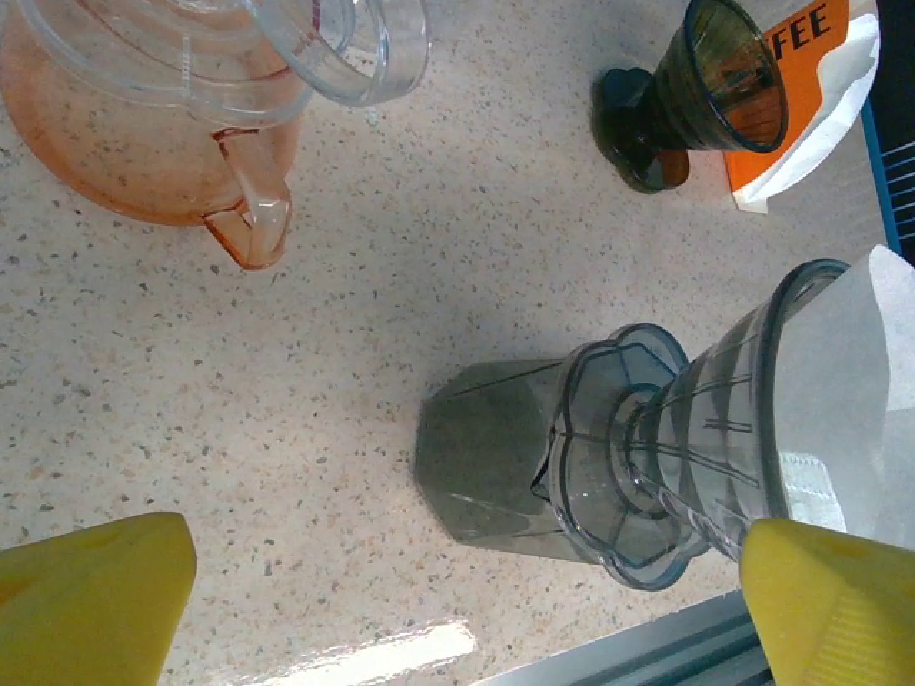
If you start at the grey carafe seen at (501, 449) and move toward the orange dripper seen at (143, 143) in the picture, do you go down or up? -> up
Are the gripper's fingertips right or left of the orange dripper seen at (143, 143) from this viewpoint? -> right
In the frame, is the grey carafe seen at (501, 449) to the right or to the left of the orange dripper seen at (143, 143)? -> right
